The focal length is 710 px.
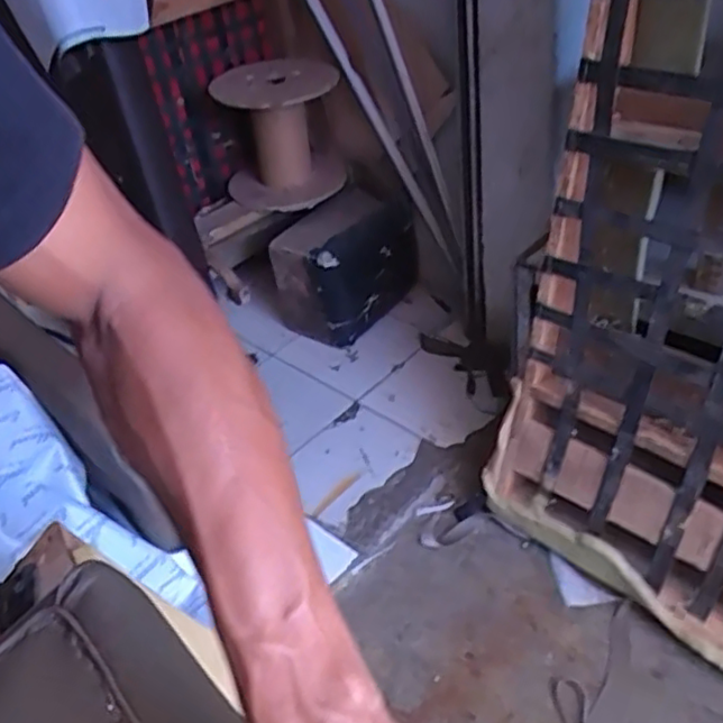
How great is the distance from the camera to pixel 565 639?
1151mm

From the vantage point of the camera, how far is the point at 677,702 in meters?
1.057

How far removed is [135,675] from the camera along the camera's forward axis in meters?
0.418

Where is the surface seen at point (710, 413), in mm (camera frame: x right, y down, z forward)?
(516, 77, 1057)

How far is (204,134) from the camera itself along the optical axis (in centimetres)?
160.9

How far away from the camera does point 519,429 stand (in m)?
1.290

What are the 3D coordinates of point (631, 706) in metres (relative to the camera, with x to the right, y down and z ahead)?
(0.398, 0.509, 1.051)

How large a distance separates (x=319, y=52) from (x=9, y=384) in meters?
0.950

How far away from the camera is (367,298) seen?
5.595 feet

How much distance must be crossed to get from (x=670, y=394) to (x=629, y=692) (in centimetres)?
45.1

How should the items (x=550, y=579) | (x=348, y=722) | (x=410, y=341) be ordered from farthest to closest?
(x=410, y=341) → (x=550, y=579) → (x=348, y=722)

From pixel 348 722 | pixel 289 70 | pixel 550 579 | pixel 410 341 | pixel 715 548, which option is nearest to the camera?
pixel 348 722

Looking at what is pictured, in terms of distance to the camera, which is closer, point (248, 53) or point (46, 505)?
point (46, 505)

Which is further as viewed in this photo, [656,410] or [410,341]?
[410,341]

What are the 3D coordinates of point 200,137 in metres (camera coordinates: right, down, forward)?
(-0.365, -0.508, 1.617)

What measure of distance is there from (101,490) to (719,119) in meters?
1.086

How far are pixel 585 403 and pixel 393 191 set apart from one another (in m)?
0.745

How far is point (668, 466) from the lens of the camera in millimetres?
1116

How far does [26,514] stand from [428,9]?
43.21 inches

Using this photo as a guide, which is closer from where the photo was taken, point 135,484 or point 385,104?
point 135,484

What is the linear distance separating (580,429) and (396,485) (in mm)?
398

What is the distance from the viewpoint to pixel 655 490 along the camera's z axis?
44.53 inches

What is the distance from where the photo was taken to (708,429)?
1.069 meters
